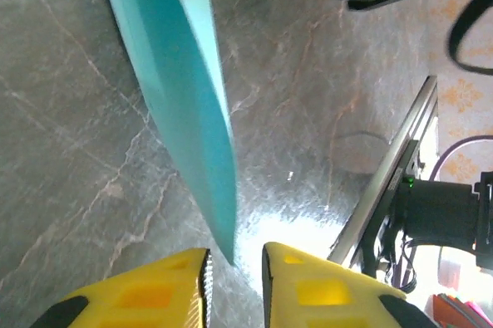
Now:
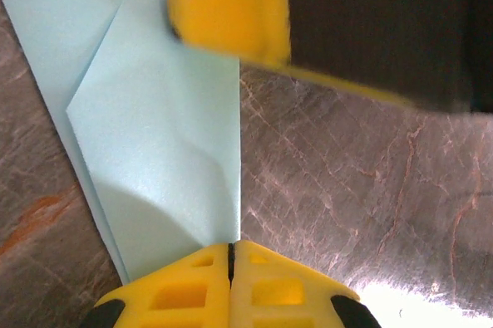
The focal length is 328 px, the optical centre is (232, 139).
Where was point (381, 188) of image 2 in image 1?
[281, 59]
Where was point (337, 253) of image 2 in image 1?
[239, 102]
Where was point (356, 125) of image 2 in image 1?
out of view
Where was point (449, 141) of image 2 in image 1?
[340, 46]
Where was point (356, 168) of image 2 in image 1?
[261, 31]
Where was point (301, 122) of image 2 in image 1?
out of view
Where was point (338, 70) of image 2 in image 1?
moved
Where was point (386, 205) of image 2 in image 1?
[284, 77]
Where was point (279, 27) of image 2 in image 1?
out of view
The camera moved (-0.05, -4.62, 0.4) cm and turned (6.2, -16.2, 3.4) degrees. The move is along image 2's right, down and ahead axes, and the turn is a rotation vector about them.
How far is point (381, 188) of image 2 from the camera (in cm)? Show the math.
Same point in image 1: (281, 59)
Lens distortion: small
Without the rotation = (281, 59) rotated by (-6.2, 16.2, -3.4) degrees = (376, 85)
Parallax in y = 85 − 188 = -103 px
Pixels from centre = 85 − 139 = -54 px
Depth = (focal length × move down − pixels from centre × move ahead) ÷ parallax = (328 × (-4.62) − (-54) × 0.4) ÷ (-103) = (-1515.36 − (-21.6)) ÷ (-103) = -1493.76 ÷ (-103) = 14.5 cm
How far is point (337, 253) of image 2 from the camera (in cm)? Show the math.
Same point in image 1: (239, 102)
Lens distortion: small
Without the rotation = (239, 102) rotated by (-6.2, 16.2, -3.4) degrees = (333, 134)
Parallax in y = 134 − 253 = -119 px
Pixels from centre = 134 − 139 = -5 px
Depth = (focal length × move down − pixels from centre × move ahead) ÷ parallax = (328 × (-4.62) − (-5) × 0.4) ÷ (-119) = (-1515.36 − (-2)) ÷ (-119) = -1513.36 ÷ (-119) = 12.7 cm
